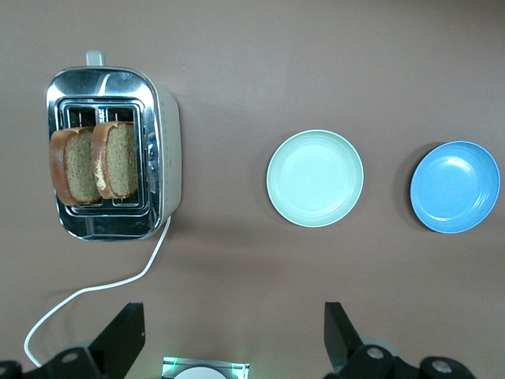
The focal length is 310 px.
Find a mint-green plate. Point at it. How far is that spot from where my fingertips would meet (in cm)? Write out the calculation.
Where the fingertips would meet: pixel (235, 308), depth: about 16.4 cm
Mint-green plate: pixel (315, 178), depth: about 63.6 cm
Ahead = object depth - fingertip depth = 63.6 - 16.4 = 47.2 cm
Right of the fingertips: about 13.5 cm
Down from the fingertips: about -9.2 cm
Total distance = sqrt(ahead^2 + right^2 + down^2) = sqrt(47.2^2 + 13.5^2 + (-9.2)^2) = 49.9 cm
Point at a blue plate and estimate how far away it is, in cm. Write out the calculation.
Pixel: (455, 187)
Edge pixels: (455, 141), (455, 233)
Size in pixels = 233 - 141 = 92 px
Physical size: about 19.7 cm
Distance = focal length * physical size / size in pixels = 310 * 19.7 / 92 = 66.4 cm
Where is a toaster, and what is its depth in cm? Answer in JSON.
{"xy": [166, 150], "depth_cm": 46.3}
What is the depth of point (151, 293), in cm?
66.0
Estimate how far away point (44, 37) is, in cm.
56.4
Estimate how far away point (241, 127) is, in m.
0.613
